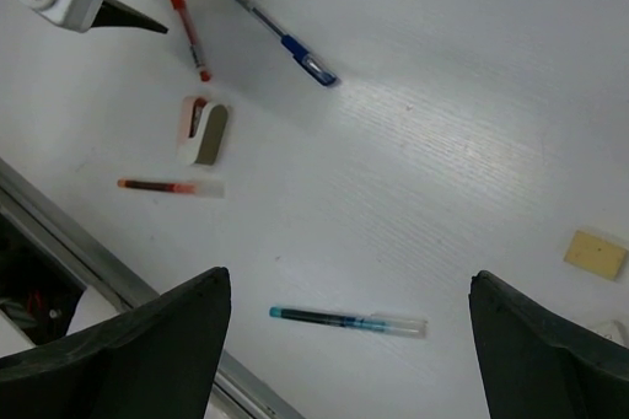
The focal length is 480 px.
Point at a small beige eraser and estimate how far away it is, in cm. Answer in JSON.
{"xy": [592, 253], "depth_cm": 31.0}
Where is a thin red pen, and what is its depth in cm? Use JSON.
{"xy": [177, 0], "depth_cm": 48.0}
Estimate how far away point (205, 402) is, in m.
0.129
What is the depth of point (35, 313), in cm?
57.3
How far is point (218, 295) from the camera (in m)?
0.138
